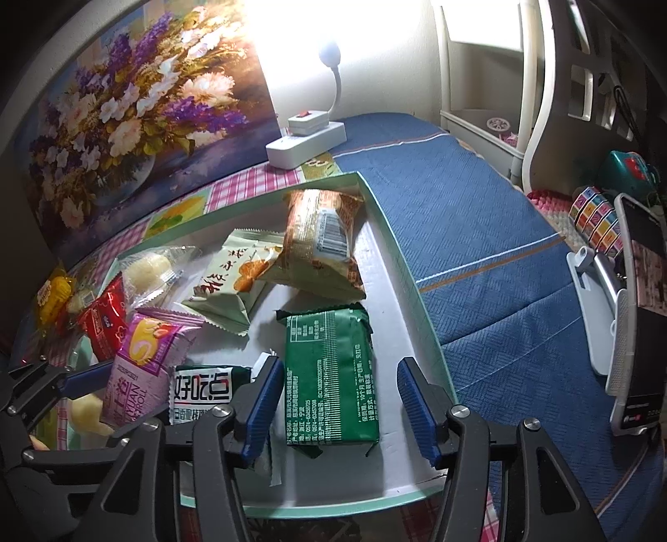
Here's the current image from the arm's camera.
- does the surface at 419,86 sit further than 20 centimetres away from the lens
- Yes.
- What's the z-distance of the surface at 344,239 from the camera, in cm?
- 16.1 centimetres.
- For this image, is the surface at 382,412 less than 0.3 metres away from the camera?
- Yes.
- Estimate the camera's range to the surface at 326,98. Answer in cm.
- 37.9 centimetres.
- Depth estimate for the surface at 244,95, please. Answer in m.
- 0.266 metres.
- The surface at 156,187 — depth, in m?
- 0.313 metres.
